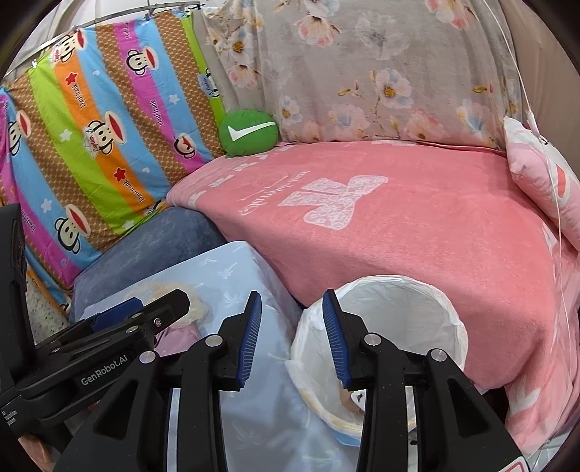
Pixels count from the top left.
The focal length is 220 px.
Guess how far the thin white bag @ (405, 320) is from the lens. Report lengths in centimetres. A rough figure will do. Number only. 36
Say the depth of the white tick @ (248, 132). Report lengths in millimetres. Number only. 1156
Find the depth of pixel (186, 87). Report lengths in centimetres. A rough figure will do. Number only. 91
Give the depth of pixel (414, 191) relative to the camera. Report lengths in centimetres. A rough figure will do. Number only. 49
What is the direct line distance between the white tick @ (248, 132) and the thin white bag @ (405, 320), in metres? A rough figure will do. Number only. 1.20
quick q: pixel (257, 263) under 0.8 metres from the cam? Yes.
